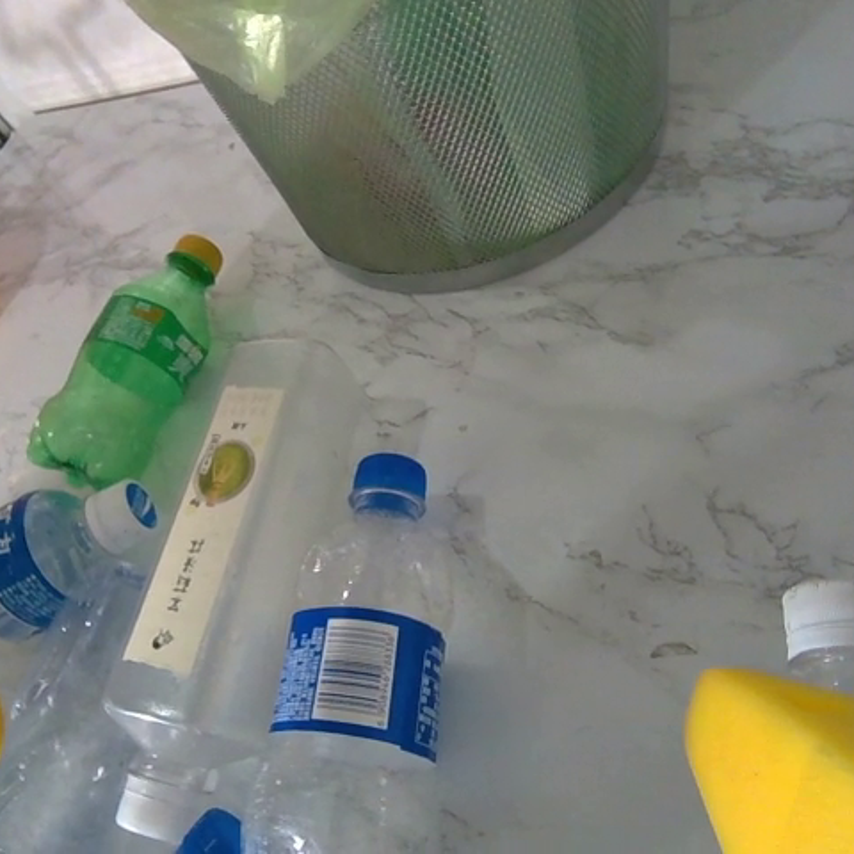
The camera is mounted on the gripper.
(1) If the arm picks up the green bottle seen at 128,365 and sets it down on the blue-labelled bottle seen at 358,668, is its sideways motion in the image rightward?
Solution: yes
(2) Sweeping your gaze up the frame from its lower edge, which would you notice first, the green bottle seen at 128,365 or the blue-labelled bottle seen at 358,668?
Solution: the blue-labelled bottle
(3) Would the blue-labelled bottle seen at 358,668 lead if the blue-labelled bottle seen at 358,668 and the green bottle seen at 128,365 got reeled in toward the camera together?
Solution: yes
(4) If a detector's box slid from the blue-labelled bottle seen at 358,668 onto the green bottle seen at 128,365 by mistake, did it slide right or left?
Solution: left
(5) Towing the green bottle seen at 128,365 and the blue-labelled bottle seen at 358,668 away from the lens together, is the green bottle seen at 128,365 the trailing one?
Solution: no
(6) Would the green bottle seen at 128,365 have a bigger row number than the blue-labelled bottle seen at 358,668 in an image array where row 0 is the top?
Solution: no
